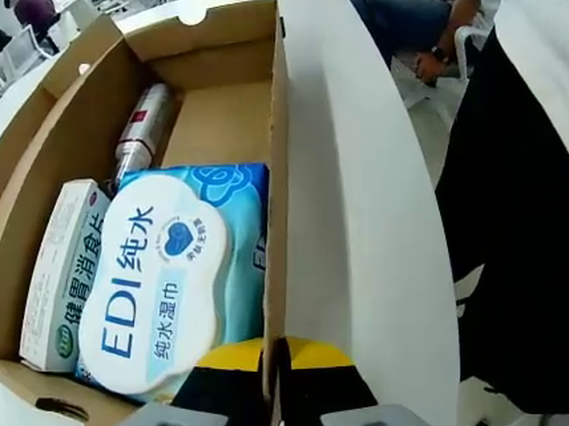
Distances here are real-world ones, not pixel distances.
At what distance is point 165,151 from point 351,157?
15.9 centimetres

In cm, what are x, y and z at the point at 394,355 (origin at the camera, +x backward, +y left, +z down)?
(-14.3, -6.6, 8.3)

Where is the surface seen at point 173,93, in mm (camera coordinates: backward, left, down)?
(-264, 116, -128)

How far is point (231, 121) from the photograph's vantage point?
240mm

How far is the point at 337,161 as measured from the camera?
0.21 metres

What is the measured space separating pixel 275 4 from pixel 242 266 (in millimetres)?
205

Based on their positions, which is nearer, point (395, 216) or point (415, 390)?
point (415, 390)

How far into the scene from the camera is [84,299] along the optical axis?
129 millimetres

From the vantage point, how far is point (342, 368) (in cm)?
7.8

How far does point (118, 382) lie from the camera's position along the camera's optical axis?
0.09 meters

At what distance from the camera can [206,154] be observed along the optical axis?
0.23 meters

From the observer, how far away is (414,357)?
0.459 ft

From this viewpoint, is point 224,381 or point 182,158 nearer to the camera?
point 224,381

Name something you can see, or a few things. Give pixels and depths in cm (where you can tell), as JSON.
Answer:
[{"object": "open cardboard shoe box", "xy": [0, 199]}, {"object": "spray bottle", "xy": [141, 133], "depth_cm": 20.9}, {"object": "white-green carton", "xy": [65, 279], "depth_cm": 11.7}, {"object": "white table", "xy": [360, 226], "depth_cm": 18.5}]

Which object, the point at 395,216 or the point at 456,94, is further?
the point at 456,94

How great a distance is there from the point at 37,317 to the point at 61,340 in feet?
0.06

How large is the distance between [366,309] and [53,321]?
17.9 centimetres

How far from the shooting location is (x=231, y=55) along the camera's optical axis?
236mm
